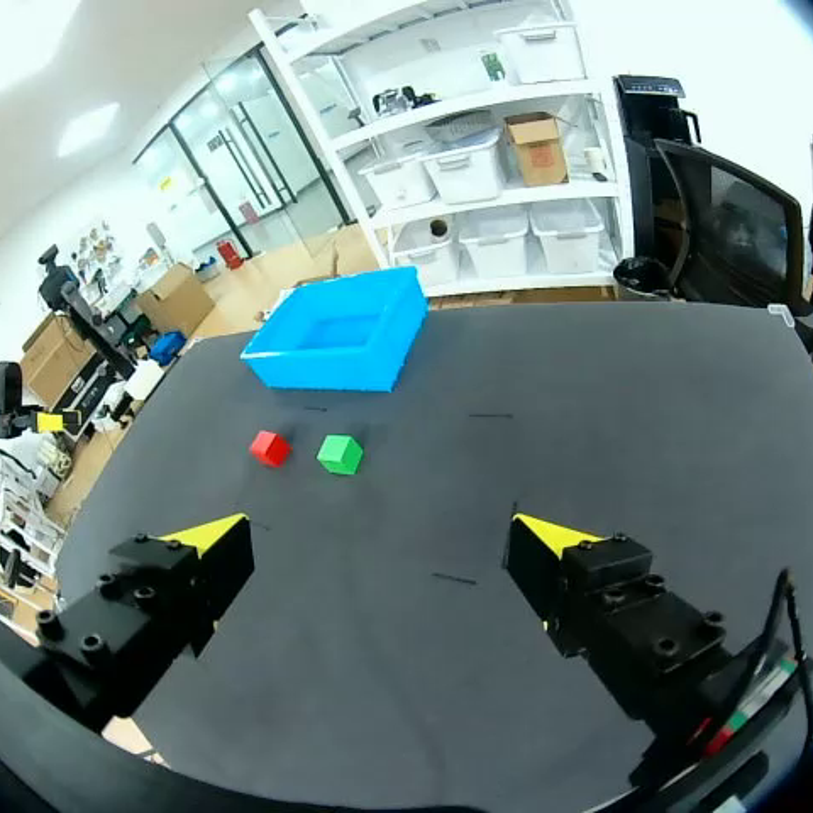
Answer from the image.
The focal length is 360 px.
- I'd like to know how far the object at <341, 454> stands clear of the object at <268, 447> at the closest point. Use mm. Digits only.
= 70
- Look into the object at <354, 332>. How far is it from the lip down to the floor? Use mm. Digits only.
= 67
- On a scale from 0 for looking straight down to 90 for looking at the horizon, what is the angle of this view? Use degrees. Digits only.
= 45
